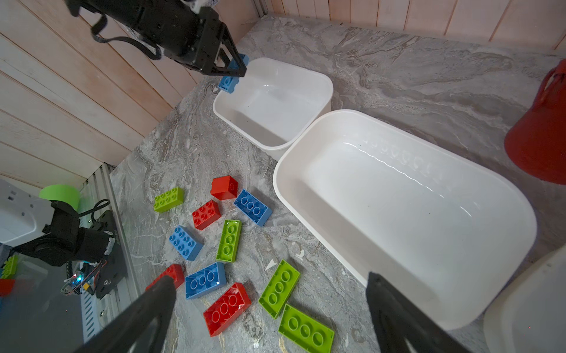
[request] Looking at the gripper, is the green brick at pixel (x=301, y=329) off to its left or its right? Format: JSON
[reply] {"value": "right"}
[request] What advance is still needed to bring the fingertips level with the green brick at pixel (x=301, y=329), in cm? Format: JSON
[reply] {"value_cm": 7.8}
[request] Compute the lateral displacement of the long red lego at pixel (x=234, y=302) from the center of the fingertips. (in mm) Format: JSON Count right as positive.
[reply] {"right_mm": -56}
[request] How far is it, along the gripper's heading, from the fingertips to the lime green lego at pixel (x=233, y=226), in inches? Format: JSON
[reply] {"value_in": 8.3}
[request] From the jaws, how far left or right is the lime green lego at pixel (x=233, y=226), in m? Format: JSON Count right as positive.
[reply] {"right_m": -0.072}
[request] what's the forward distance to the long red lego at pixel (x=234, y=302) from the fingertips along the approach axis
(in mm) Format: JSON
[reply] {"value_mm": 116}
